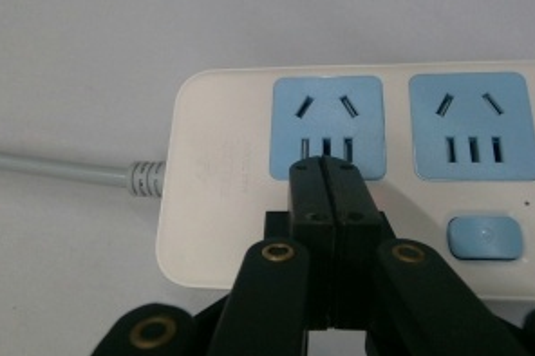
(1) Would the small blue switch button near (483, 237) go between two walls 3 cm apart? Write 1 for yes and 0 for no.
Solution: 1
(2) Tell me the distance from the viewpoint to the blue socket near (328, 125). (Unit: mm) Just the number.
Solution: 117
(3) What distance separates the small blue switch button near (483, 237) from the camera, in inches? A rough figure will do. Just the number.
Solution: 4
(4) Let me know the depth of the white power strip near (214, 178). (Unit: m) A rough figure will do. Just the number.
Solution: 0.12
